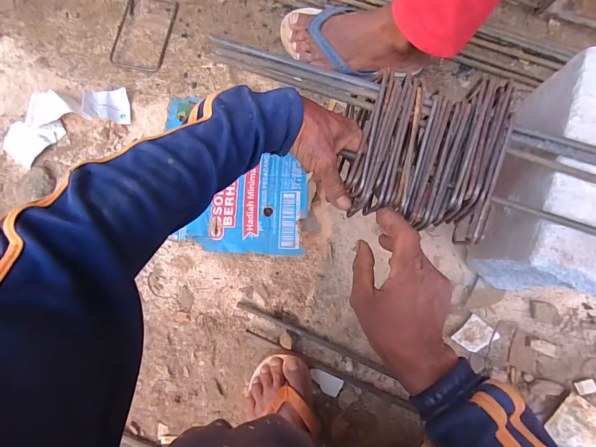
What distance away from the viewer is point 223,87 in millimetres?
592

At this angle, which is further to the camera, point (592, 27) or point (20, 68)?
point (20, 68)

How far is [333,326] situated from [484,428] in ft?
0.953

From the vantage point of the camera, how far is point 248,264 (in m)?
0.552

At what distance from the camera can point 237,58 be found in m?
0.388

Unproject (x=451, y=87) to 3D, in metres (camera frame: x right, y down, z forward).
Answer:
(0.256, -0.228, 0.573)

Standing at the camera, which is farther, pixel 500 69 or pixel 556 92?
pixel 500 69

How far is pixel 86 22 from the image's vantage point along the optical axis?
630 millimetres

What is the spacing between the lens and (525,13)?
0.576 meters

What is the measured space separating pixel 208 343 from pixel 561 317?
54.2 centimetres

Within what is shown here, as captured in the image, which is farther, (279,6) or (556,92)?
(279,6)

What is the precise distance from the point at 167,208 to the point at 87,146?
0.449 meters

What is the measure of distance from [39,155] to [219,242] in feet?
1.203

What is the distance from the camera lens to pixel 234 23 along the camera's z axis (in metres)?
0.601

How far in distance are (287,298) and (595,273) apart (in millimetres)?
377

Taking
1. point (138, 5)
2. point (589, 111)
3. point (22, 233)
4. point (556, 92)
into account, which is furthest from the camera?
point (138, 5)

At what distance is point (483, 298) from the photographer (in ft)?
1.745

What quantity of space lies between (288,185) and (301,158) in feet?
0.683

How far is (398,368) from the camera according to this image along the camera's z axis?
299mm

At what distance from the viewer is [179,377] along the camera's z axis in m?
0.544

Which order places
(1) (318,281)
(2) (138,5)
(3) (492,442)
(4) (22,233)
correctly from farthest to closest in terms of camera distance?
1. (2) (138,5)
2. (1) (318,281)
3. (3) (492,442)
4. (4) (22,233)

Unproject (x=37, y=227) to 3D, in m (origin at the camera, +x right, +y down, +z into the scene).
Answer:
(-0.160, 0.002, 0.206)

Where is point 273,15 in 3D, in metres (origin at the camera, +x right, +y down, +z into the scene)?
(-0.044, -0.371, 0.595)
